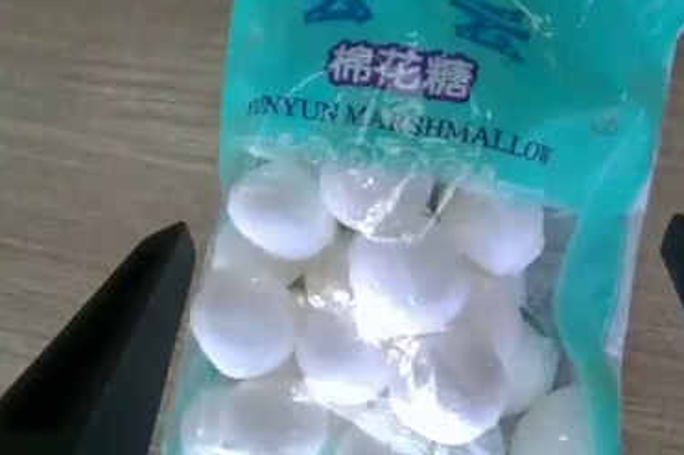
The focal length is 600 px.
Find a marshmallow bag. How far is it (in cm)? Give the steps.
Position in the image: (410, 308)
Edges: (224, 204), (632, 269)
Apparent span = √((632 - 224)² + (269 - 204)²) = 413 px
Actual span ≈ 9.9 cm
Distance = focal length × actual span / apparent span = 600 × 9.9 / 413 = 14.4 cm
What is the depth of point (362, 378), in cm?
14.2
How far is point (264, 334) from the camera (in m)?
0.148
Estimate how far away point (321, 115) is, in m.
0.130
